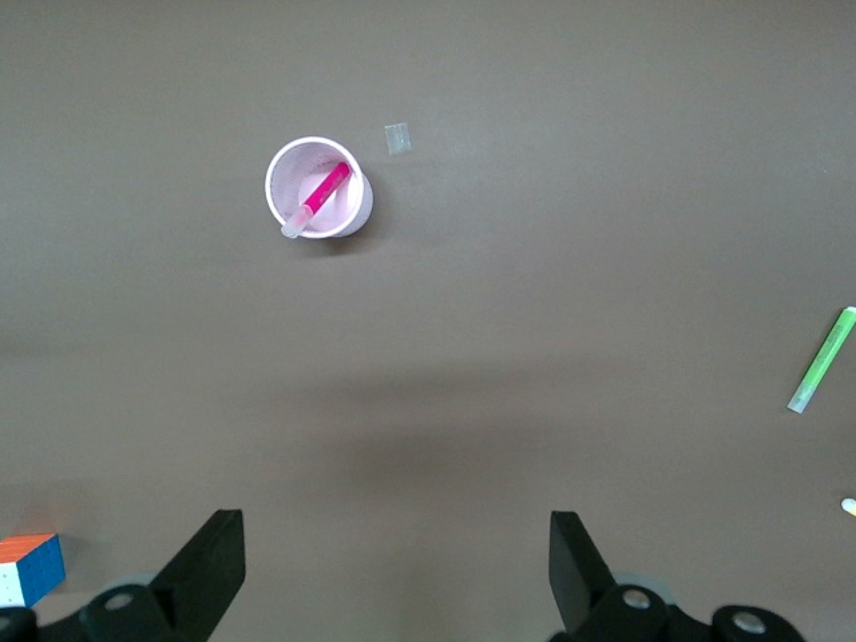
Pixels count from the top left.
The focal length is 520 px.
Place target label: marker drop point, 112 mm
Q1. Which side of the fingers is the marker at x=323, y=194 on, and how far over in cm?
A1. 9.6 cm left.

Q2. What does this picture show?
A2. A view from above of a plain grey-brown surface with a few small objects scattered on it, and two black gripper fingers at the bottom edge.

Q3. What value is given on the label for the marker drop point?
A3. 112 mm

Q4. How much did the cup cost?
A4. The photo can't tell me what the cup cost.

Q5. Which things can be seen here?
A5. A white cup with a pink marker in it, a green marker, a colourful cube, a small piece of tape, a small pale tip at the right edge and two black gripper fingers.

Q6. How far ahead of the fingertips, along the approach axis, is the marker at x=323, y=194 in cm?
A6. 35.1 cm.

